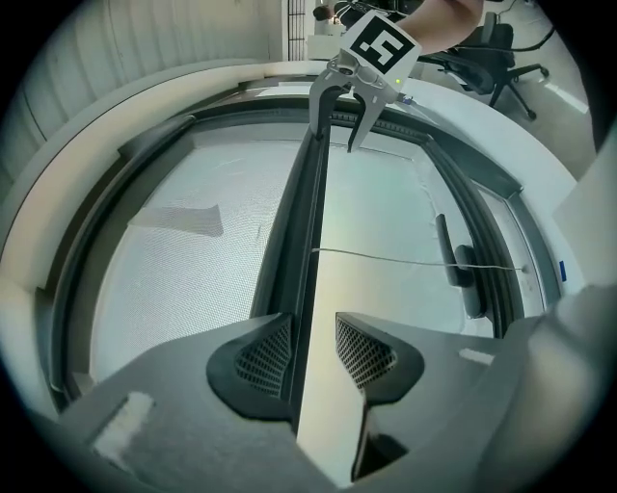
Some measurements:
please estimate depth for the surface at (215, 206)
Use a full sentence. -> Relative to the camera, the surface at (215, 206) sits at a depth of 24.7 cm.
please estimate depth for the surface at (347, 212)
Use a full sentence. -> Relative to the camera, the surface at (347, 212) sits at a depth of 25.0 cm.
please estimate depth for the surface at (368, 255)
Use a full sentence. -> Relative to the camera, the surface at (368, 255) sits at a depth of 21.0 cm.
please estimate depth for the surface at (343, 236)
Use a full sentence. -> Relative to the camera, the surface at (343, 236) sits at a depth of 22.5 cm.
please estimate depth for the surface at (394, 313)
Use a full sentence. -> Relative to the camera, the surface at (394, 313) sits at a depth of 16.9 cm.
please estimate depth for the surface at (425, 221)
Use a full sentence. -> Relative to the camera, the surface at (425, 221) sits at a depth of 24.9 cm.
